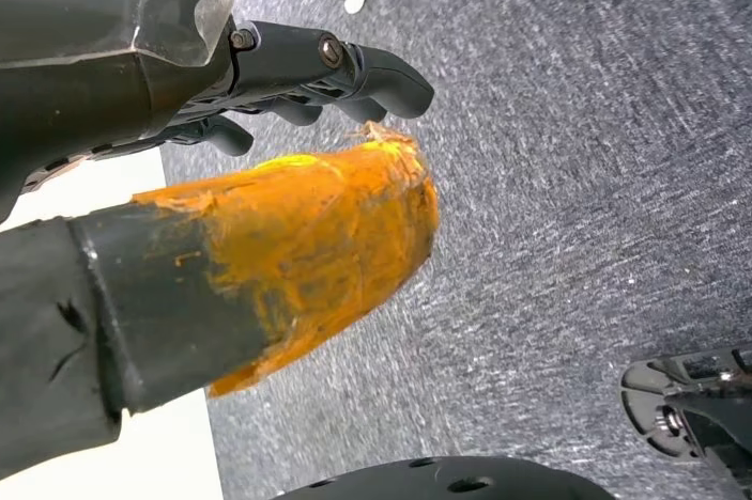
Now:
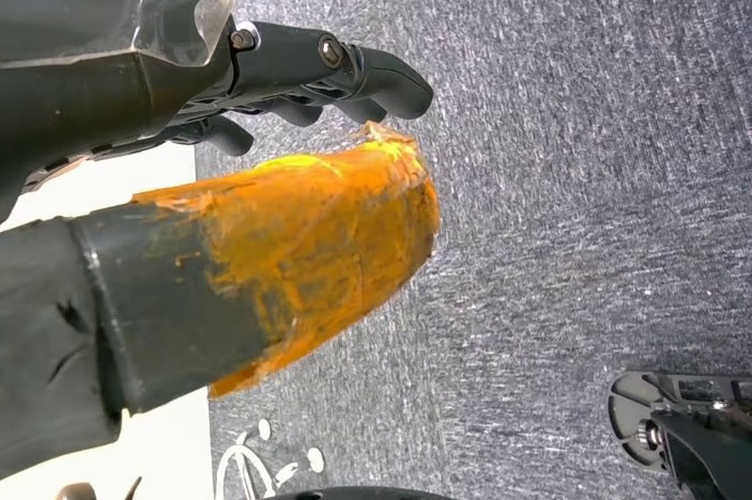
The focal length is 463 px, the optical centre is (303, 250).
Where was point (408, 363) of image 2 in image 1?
[417, 401]
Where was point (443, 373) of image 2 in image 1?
[454, 403]
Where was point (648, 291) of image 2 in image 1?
[631, 279]
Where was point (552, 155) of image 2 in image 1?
[512, 170]
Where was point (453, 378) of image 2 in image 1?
[465, 407]
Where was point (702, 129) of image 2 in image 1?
[639, 123]
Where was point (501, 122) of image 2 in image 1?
[459, 149]
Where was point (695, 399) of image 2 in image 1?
[703, 376]
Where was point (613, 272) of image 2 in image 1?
[594, 269]
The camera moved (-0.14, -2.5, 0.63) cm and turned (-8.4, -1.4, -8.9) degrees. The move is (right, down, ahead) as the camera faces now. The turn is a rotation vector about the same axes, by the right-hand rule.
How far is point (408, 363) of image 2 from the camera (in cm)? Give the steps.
Match in image 1: (417, 401)
Lens distortion: small
With the camera's turn undone = (417, 401) rotated by (8.4, 1.4, 8.9) degrees = (406, 346)
Parallax in y = 346 - 363 = -17 px
Pixels from centre = 346 - 250 = 96 px
Depth = (focal length × move down - pixels from centre × move ahead) / parallax = (463 × (-2.5) - 96 × 0.63) / (-17) = (-1157.5 - 60.48) / (-17) = -1217.98 / (-17) = 71.6 cm
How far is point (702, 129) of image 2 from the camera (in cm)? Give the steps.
Match in image 1: (639, 123)
Lens distortion: small
With the camera's turn undone = (639, 123) rotated by (8.4, 1.4, 8.9) degrees = (694, 103)
Parallax in y = 103 - 129 = -26 px
Pixels from centre = 103 - 250 = -147 px
Depth = (focal length × move down - pixels from centre × move ahead) / parallax = (463 × (-2.5) - (-147) × 0.63) / (-26) = (-1157.5 - (-92.61)) / (-26) = -1064.89 / (-26) = 41.0 cm
